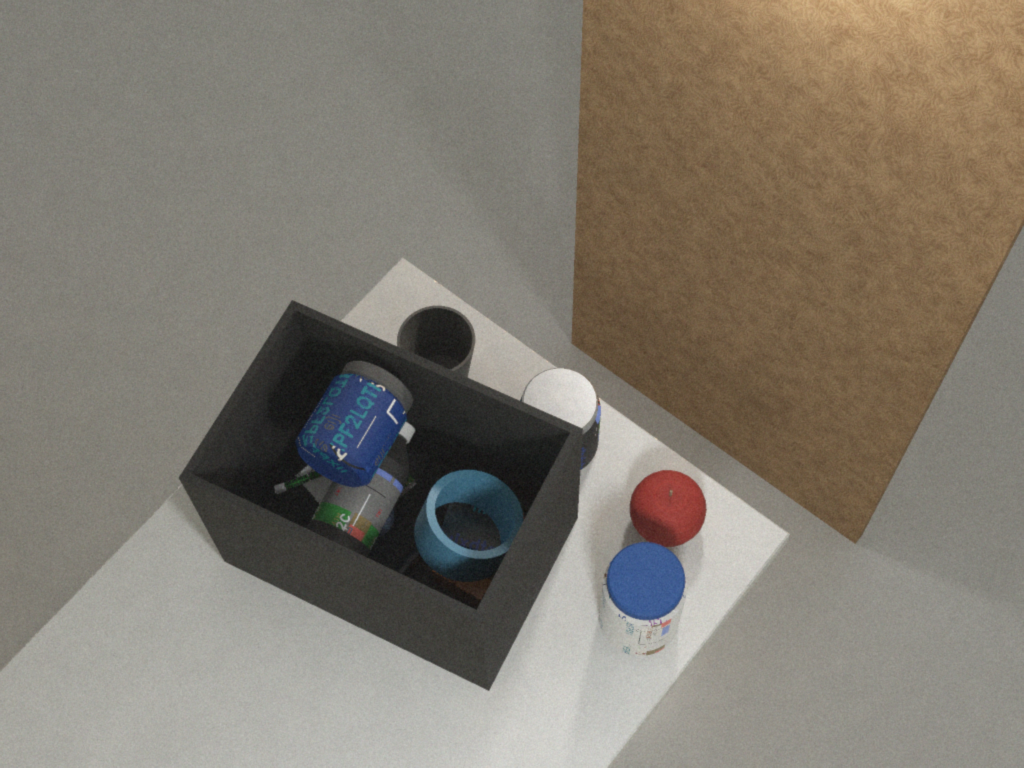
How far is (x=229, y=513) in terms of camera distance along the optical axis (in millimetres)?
1395

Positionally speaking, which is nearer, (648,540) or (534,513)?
(534,513)

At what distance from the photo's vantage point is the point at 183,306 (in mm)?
2525

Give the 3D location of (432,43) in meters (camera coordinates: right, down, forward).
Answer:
(-0.141, -0.603, 2.751)

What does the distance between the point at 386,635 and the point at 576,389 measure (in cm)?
30.4

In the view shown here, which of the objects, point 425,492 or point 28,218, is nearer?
point 425,492

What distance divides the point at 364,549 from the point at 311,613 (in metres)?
0.139

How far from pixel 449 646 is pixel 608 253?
2.836 ft

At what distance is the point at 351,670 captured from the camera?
4.982 ft

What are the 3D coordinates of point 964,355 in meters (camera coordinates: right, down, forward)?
(0.716, -0.045, 2.460)

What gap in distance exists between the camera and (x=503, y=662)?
151.7cm

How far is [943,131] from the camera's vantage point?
1493 mm

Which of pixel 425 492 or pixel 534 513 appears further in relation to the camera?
pixel 425 492

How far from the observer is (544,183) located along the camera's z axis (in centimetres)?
261.7

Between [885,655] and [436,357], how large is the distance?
3.124ft

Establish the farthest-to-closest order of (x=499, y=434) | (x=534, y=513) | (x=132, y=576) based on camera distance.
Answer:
(x=132, y=576) → (x=499, y=434) → (x=534, y=513)

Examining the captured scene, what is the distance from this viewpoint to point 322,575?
1.428 metres

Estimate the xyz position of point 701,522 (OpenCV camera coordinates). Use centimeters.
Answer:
(18.7, 13.6, 153.1)

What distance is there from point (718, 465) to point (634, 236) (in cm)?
47.5

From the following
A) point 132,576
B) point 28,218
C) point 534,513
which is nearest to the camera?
point 534,513

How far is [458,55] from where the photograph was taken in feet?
8.984

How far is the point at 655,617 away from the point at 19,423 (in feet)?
4.503

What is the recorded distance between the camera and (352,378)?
55.55 inches
